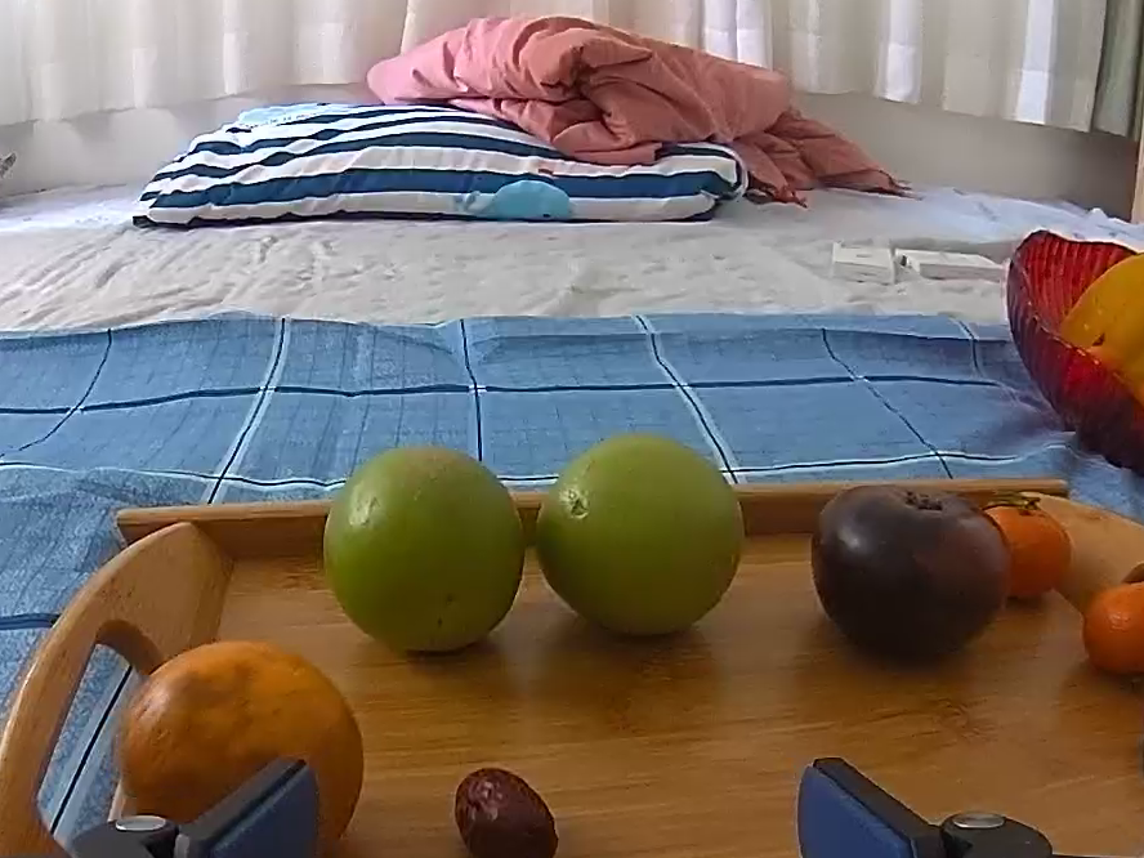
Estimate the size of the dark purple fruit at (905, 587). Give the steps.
Real size ≈ 5.1 cm
Edge pixels: (896, 658), (919, 492)
Size in pixels = √((919 − 896)² + (658 − 492)²) = 168 px
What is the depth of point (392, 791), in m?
0.23
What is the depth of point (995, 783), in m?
0.23
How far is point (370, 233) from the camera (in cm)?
93.2
